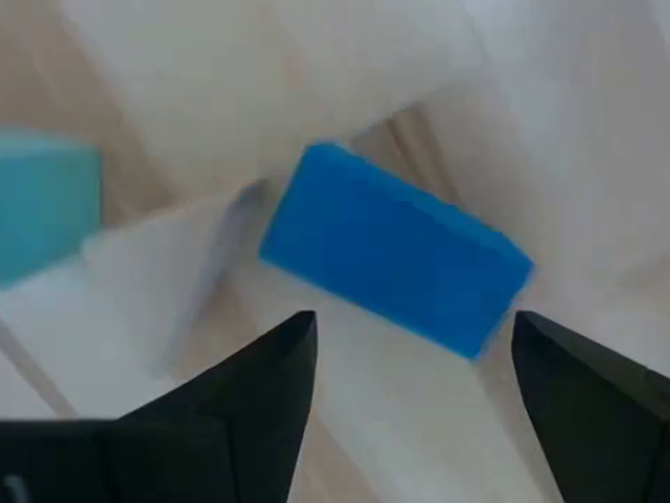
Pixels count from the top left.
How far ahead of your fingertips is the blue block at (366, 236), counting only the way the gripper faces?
6 millimeters

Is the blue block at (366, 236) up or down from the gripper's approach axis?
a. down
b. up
b.

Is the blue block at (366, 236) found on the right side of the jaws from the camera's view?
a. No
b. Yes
a.

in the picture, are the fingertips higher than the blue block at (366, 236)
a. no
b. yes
a.

